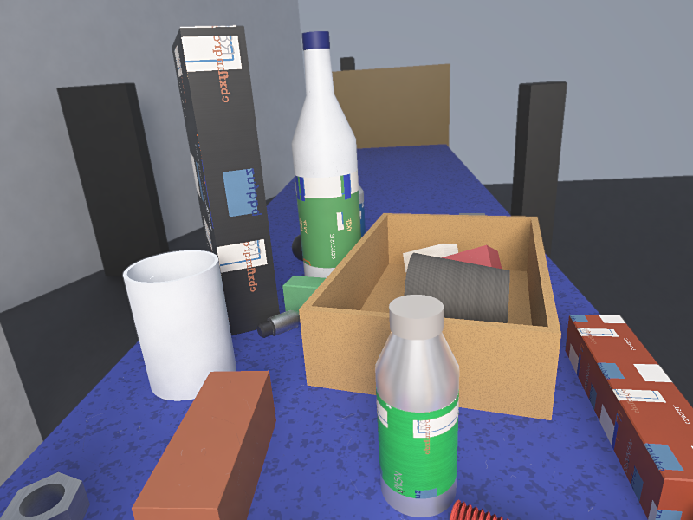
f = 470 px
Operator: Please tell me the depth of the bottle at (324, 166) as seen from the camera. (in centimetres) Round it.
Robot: 53 cm
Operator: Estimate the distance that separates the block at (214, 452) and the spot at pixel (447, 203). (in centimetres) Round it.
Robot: 79 cm
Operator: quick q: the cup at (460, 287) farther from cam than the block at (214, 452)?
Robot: Yes
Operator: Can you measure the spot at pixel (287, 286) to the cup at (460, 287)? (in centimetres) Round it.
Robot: 21 cm
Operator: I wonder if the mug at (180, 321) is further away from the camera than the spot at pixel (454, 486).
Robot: Yes
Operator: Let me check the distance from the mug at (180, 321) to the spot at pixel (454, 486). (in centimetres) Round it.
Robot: 24 cm
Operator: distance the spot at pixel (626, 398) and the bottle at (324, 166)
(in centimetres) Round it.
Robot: 36 cm
